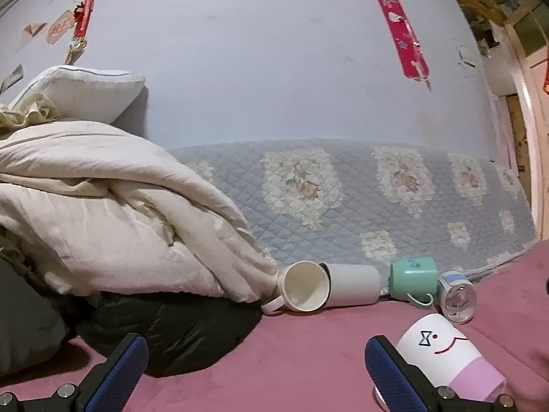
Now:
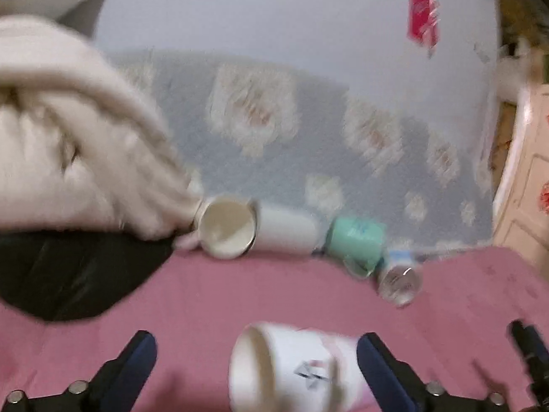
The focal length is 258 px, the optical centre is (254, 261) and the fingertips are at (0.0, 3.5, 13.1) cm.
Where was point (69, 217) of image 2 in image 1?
[182, 283]
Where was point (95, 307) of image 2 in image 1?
[206, 359]
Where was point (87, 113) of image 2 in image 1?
[180, 203]
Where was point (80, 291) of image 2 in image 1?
[193, 344]
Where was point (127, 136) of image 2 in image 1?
[215, 221]
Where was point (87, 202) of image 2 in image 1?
[194, 272]
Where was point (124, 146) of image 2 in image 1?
[214, 229]
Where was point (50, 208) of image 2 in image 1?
[166, 276]
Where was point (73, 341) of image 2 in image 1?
[187, 386]
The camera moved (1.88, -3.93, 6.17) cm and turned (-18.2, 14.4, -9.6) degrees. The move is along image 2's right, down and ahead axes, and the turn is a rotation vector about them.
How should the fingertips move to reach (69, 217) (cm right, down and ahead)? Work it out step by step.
Same point in image 1: (182, 283)
Lens distortion: too large to triangulate
Depth by eye ~ 17.8 cm
Right of the camera ~ -15.9 cm
Down from the camera ~ -3.8 cm
Offset = (right, down, depth) - fingertips = (-15.9, -3.8, 17.8) - (0.0, 3.5, 13.1) = (-15.9, -7.3, 4.7) cm
Between the fingers? no
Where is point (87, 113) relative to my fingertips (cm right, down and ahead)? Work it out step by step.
Same point in image 1: (180, 203)
Lens distortion: too large to triangulate
Depth by eye ~ 18.0 cm
Right of the camera ~ -16.2 cm
Down from the camera ~ -14.3 cm
Offset = (right, down, depth) - fingertips = (-16.2, -14.3, 18.0) - (0.0, 3.5, 13.1) = (-16.2, -17.8, 4.9) cm
Between the fingers? no
